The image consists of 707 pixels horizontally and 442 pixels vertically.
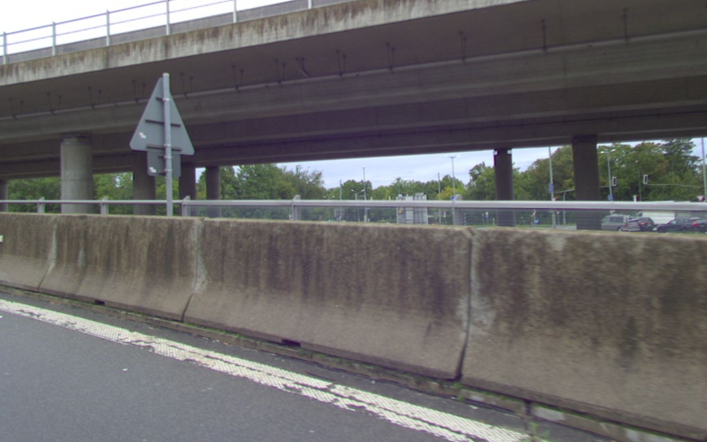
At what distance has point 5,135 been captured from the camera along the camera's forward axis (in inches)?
911

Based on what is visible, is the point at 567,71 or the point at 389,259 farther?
the point at 389,259

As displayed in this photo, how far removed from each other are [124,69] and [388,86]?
7854mm

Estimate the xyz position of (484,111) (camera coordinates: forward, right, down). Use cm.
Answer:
(2314, 538, -438)

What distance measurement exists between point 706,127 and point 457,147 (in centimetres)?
1177

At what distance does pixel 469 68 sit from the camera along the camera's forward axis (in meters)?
14.6

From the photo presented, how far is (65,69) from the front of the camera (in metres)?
17.0

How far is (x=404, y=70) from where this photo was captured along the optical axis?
598 inches

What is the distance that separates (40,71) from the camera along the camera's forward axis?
1740cm

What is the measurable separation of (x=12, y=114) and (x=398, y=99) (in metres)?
16.2

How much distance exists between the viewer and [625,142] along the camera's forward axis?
1379 inches

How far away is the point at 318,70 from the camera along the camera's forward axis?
1713 cm

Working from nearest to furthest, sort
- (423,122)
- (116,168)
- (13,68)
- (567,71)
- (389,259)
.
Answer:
1. (567,71)
2. (13,68)
3. (423,122)
4. (116,168)
5. (389,259)

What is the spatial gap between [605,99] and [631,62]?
7.38 meters

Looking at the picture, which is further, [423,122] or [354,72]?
[423,122]

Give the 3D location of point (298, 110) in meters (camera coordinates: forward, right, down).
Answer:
(18.21, -1.79, -3.52)

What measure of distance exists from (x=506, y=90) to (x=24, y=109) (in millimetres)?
18170

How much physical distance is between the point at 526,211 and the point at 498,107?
19.0 m

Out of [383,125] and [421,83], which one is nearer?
[421,83]

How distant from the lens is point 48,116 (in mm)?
21993

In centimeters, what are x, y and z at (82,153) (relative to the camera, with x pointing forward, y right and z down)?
(2244, -1102, -267)

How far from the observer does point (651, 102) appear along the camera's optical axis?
68.5 ft

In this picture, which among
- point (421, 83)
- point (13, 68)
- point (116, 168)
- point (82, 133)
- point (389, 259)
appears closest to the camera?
point (421, 83)
